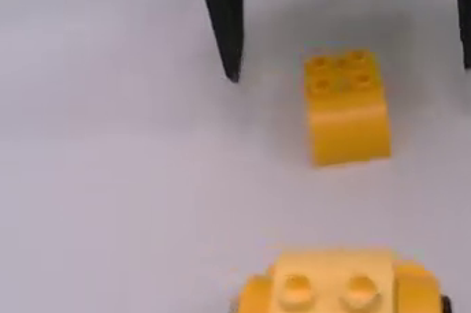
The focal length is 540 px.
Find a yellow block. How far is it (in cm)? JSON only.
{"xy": [347, 114], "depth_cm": 21.2}
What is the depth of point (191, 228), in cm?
21.2
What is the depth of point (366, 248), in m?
0.193
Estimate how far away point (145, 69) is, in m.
0.296
